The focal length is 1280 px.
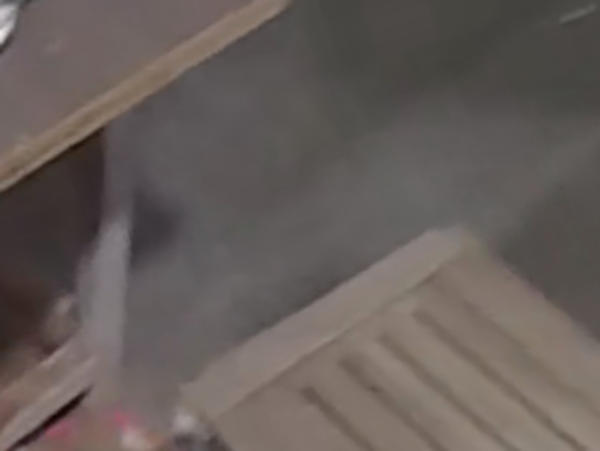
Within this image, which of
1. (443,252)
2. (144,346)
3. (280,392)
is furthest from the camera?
(144,346)

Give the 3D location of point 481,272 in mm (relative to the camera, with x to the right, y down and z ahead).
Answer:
(199, 52, 1450)

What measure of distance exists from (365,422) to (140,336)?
54.4 centimetres

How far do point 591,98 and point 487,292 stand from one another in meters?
0.81

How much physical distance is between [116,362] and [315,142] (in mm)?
647

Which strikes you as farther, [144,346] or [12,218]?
[144,346]

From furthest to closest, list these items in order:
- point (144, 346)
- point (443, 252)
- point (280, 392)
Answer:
point (144, 346) > point (443, 252) > point (280, 392)

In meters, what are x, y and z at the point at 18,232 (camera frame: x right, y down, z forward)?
(-0.337, 0.008, 1.519)

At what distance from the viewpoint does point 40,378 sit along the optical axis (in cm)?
162.7

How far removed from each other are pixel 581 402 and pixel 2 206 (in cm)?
68.2

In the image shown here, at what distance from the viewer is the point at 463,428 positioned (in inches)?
52.05

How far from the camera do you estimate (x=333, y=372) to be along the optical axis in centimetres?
132.8

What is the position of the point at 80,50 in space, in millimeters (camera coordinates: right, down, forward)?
(-179, -143, 1043)

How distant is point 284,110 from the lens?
7.001 feet

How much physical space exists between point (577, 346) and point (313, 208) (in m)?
0.84

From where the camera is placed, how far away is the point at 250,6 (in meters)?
1.12

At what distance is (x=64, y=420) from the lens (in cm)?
167.6

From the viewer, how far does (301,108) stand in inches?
83.86

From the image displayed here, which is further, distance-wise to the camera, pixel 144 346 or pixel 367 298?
pixel 144 346

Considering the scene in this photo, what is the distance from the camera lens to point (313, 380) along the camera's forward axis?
1.31m

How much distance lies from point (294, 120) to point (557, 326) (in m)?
0.83

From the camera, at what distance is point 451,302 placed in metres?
1.41
